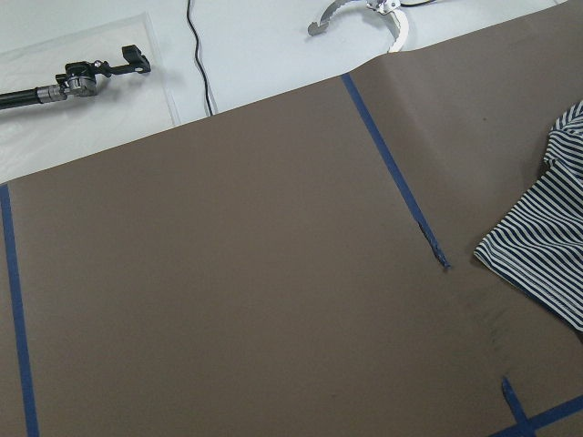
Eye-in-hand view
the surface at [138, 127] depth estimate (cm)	60.6
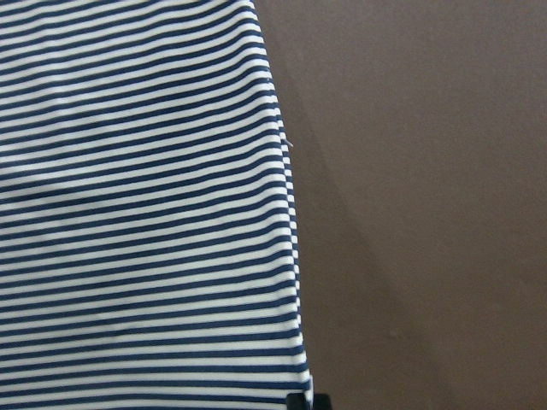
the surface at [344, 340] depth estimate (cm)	18.9
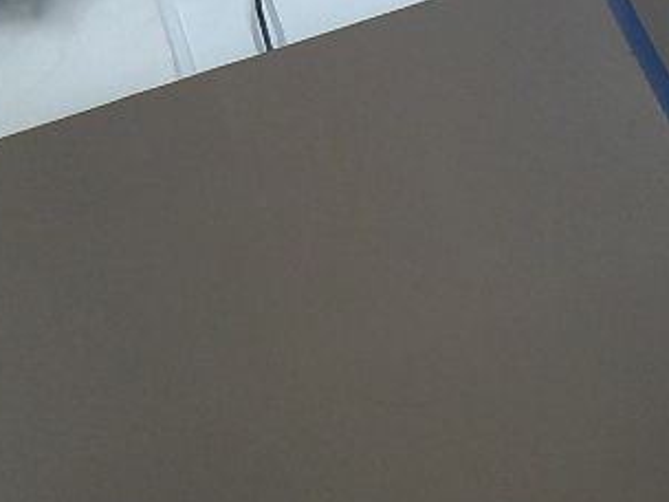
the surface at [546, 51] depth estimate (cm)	47.9
